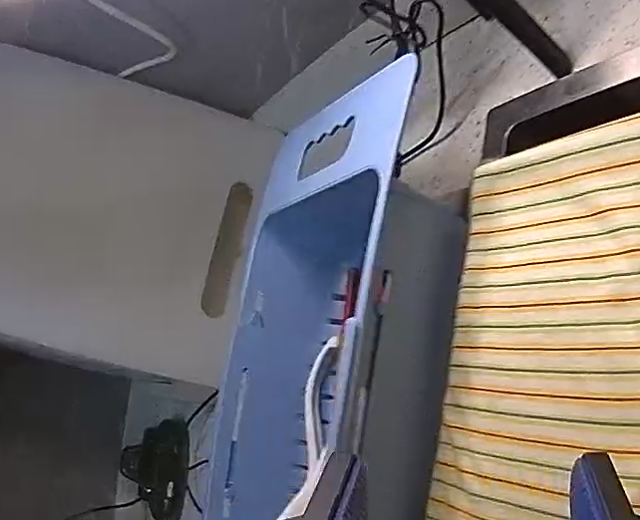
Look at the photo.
For this image, determine the depth of the surface at (318, 146). (in inches) Leave out the unit.
15.2
distance from the surface at (67, 357) to the surface at (402, 408)? (in inches) Leave out the unit.
17.3
Please report the distance between the lens and the surface at (67, 357). (in inches) Leave out the unit.
23.4
Check whether the surface at (423, 165) lies at a greater depth than the surface at (587, 209).
Yes.
What distance is the surface at (27, 423) from the camera at? (in inches) Leave out the unit.
30.1
Range to the surface at (529, 399)? (in inches) Leave out the unit.
9.2
What's the depth to the surface at (402, 408)? (in inches) Leave out the unit.
11.0
need distance the surface at (587, 209) to the surface at (529, 399)
(in inches) Leave out the unit.
3.3
